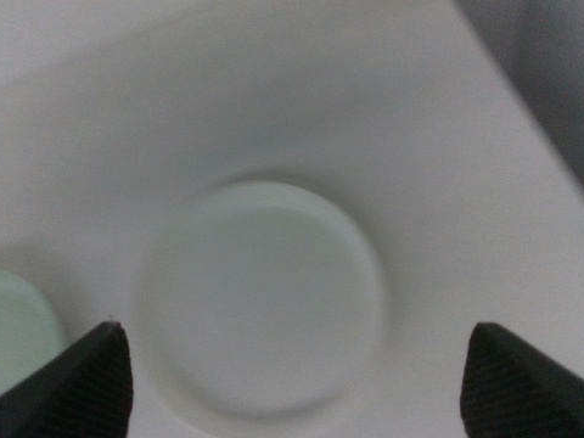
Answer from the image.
Query: Depth of the surface at x=95, y=35 minus depth of the surface at x=197, y=200?
Result: 0.101 meters
Query: Distance between the surface at x=316, y=35 and the white bowl at x=265, y=298 please
Result: 0.256 meters
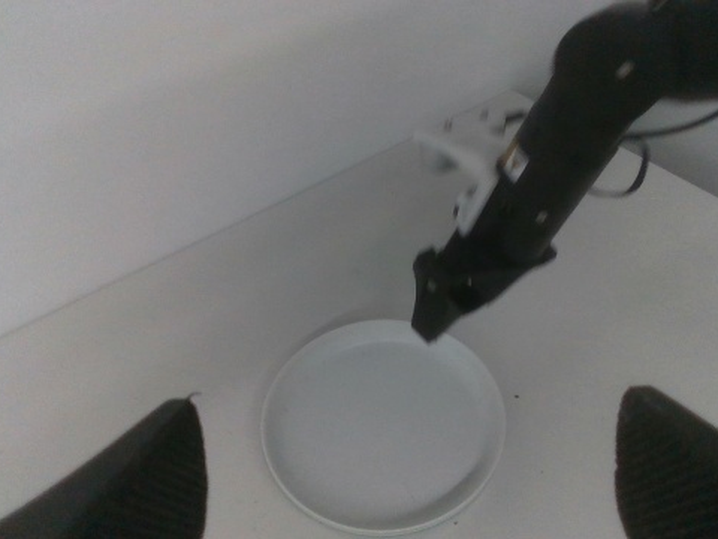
Query: Depth of the surface at x=618, y=307 minus depth of the surface at x=186, y=478?
Result: 0.511 meters
Query: Distance between the white bowl at x=380, y=427 and the small white fixture at x=470, y=150 please
Result: 0.237 meters
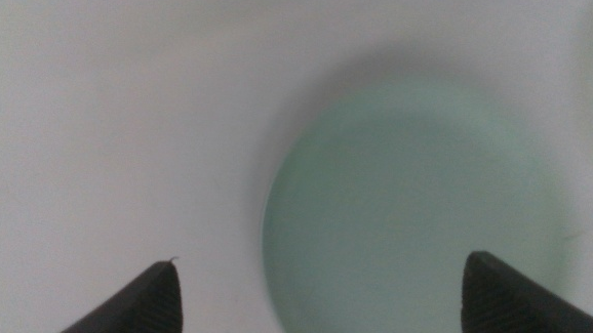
Query: Distance between the mint bowl at x=412, y=215 and the surface at x=579, y=98 please
Result: 0.147 meters
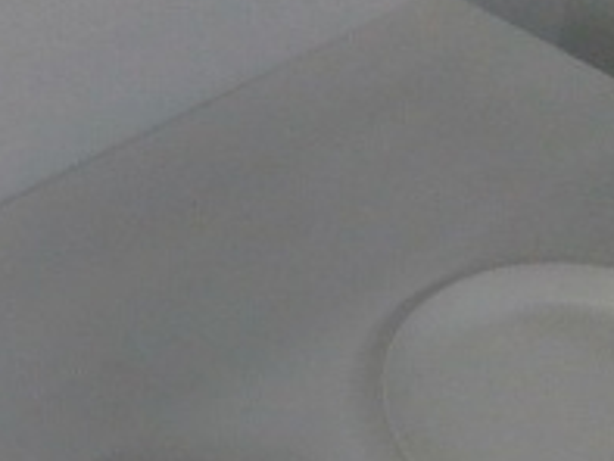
Query: Distance between the surface at x=169, y=406 and the white bowl at x=587, y=403 please
Result: 0.193 meters
